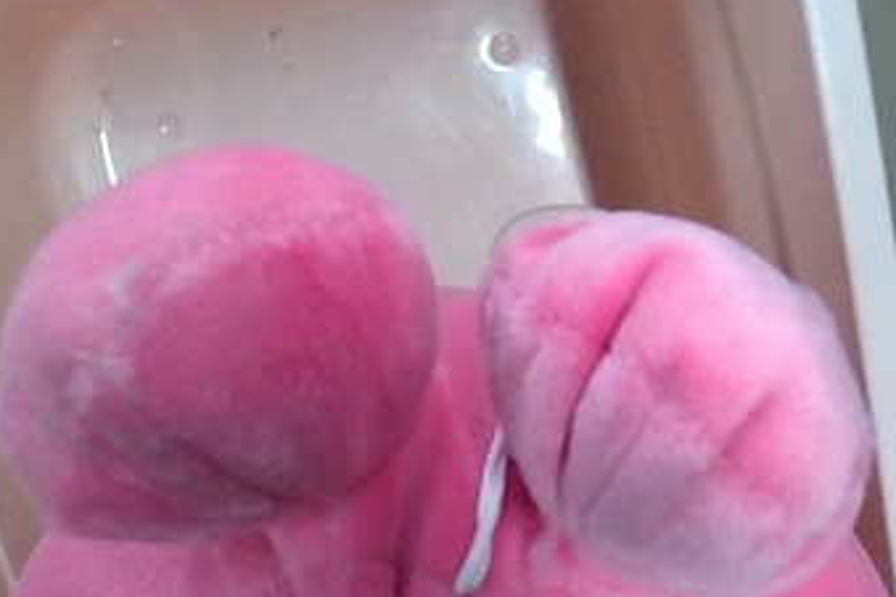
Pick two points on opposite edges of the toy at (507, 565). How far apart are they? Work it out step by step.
True size: about 14.7 cm
Edge pixels: (32, 557), (873, 572)
Size in pixels = sqrt((873 - 32)^2 + (572 - 557)^2) = 841 px
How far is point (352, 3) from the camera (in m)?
0.332
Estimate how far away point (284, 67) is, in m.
0.335
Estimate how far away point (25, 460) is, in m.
0.145
